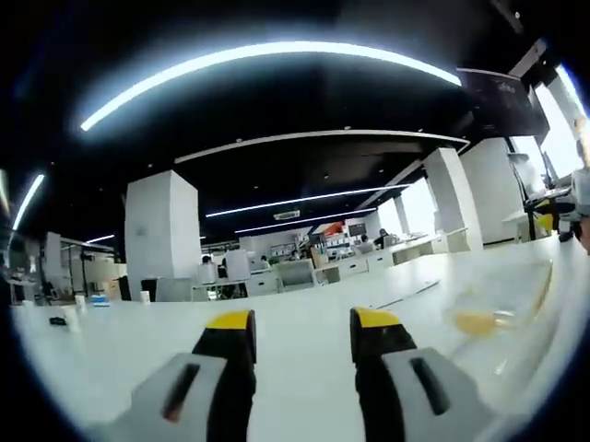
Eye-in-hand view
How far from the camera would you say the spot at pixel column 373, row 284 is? 77 cm
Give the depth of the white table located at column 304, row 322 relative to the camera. 49 cm
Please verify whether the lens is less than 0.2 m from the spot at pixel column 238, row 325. yes
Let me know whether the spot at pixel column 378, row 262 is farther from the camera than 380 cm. no
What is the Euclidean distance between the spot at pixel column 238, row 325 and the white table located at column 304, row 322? 47 cm
